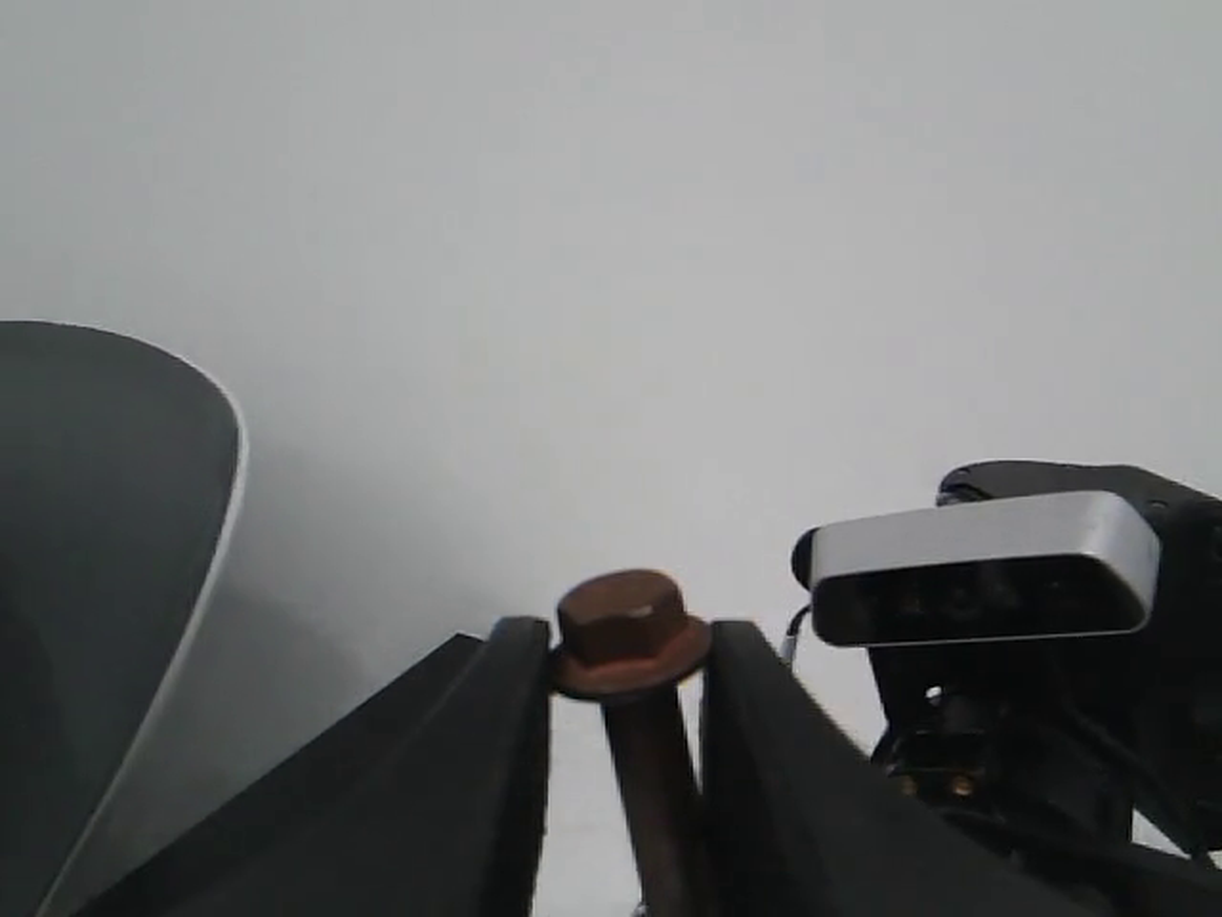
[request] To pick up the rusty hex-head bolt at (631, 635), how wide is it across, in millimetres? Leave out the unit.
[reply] 16
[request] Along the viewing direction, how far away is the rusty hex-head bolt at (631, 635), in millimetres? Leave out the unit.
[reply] 106
